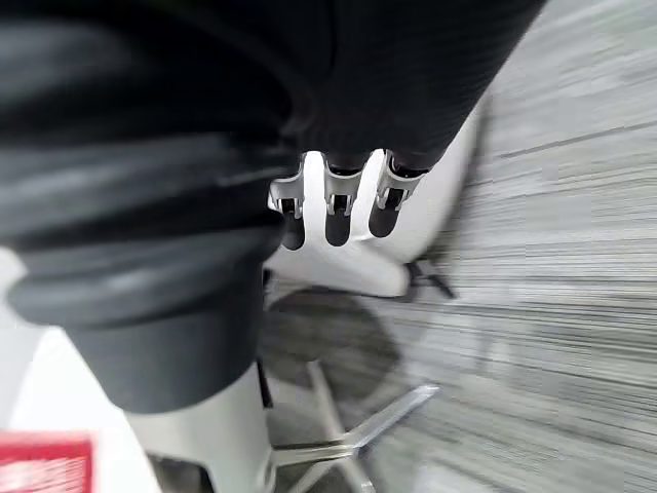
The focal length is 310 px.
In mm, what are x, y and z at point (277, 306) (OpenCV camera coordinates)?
(-144, 166, 1098)

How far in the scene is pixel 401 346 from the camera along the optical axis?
28.42 inches

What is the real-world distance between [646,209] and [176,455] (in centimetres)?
71.8

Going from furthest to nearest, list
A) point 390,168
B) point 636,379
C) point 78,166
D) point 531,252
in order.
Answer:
point 531,252 > point 636,379 > point 390,168 > point 78,166

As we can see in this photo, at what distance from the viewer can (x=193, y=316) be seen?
54mm

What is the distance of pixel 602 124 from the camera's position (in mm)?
571

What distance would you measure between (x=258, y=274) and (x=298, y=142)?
0.027 metres

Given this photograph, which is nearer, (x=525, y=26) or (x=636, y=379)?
(x=525, y=26)

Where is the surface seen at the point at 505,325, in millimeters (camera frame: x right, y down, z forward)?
(356, 124, 589)

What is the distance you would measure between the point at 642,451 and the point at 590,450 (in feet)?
0.203

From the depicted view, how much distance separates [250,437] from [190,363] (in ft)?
0.099

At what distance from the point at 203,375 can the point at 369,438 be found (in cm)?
69.1

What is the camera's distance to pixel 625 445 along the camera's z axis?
430mm

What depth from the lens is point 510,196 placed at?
25.65 inches

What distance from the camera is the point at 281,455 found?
542 millimetres

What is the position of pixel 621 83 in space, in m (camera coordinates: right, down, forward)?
(0.568, -0.330, 0.564)

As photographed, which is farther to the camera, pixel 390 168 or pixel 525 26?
pixel 390 168

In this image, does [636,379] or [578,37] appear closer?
[636,379]

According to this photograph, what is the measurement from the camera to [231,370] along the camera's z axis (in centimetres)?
6.5

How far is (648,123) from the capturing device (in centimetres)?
52.0

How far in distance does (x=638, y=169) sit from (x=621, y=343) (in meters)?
0.294

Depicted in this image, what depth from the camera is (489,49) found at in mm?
53

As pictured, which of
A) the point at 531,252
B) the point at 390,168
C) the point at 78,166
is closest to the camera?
the point at 78,166
